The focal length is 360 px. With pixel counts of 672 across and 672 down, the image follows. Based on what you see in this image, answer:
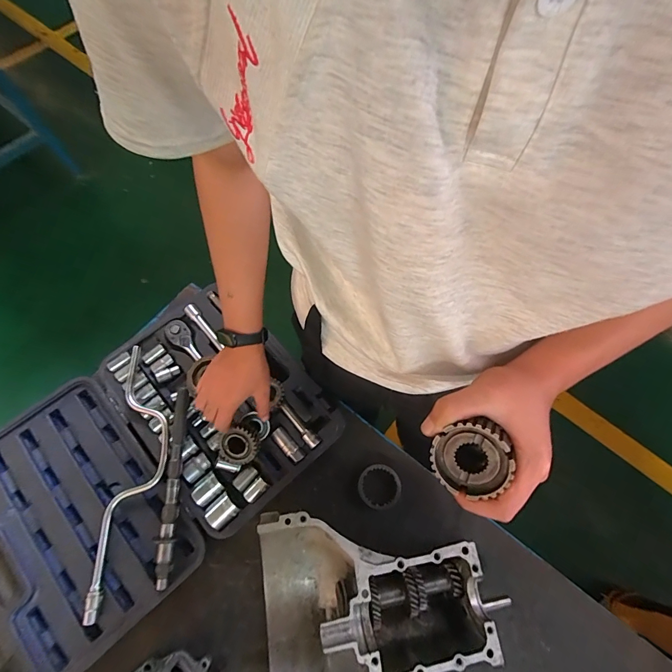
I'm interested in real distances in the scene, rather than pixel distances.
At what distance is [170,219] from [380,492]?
71.63 inches

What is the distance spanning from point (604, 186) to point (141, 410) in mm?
640

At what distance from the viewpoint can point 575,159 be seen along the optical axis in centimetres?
16.1

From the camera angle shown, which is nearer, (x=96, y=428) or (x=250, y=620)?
(x=250, y=620)

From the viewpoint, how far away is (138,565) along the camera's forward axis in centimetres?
55.4

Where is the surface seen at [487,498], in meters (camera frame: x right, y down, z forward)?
(0.108, 0.116, 0.260)

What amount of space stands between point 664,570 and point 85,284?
95.10 inches

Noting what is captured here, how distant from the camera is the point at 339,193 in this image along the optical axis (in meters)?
0.213

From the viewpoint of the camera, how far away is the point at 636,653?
54.4 cm

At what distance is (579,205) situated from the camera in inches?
6.78

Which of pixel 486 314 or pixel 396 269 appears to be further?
pixel 486 314

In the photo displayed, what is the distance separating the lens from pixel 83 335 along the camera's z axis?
5.493 ft

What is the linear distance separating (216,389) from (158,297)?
162.5cm

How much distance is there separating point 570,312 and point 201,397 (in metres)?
0.463

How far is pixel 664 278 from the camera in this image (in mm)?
196

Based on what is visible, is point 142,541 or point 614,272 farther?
point 142,541

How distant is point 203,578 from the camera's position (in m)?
0.579

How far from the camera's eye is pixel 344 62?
0.156 metres

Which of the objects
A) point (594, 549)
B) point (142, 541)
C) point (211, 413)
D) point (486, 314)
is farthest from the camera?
point (594, 549)

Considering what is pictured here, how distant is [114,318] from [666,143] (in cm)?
202.9

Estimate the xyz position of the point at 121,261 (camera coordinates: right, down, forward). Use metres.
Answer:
(-1.049, -0.364, 1.776)

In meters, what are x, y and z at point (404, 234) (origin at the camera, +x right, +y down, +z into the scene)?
(0.037, -0.054, 0.195)

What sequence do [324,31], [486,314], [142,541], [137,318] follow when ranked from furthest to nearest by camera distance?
1. [137,318]
2. [142,541]
3. [486,314]
4. [324,31]
